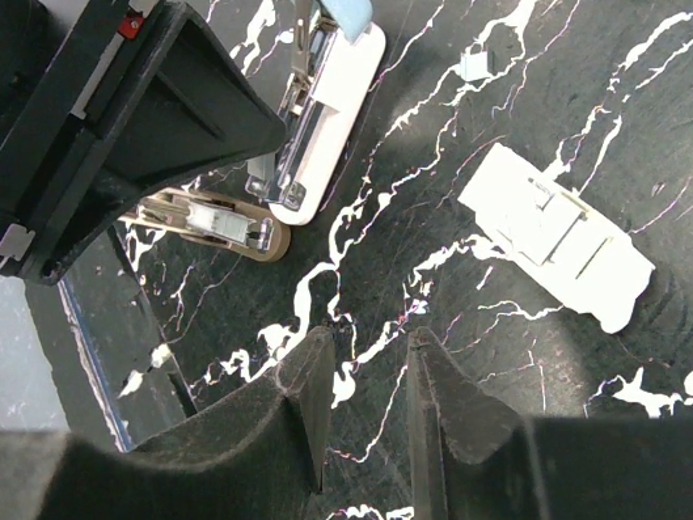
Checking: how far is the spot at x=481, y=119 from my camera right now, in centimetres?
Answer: Maybe 23.8cm.
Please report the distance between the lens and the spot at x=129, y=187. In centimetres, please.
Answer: That's 19.7cm.
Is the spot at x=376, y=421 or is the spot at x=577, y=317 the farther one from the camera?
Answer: Farther: the spot at x=376, y=421
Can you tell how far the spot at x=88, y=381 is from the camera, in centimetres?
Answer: That's 42.2cm.
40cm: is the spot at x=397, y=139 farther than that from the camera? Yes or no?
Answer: No.
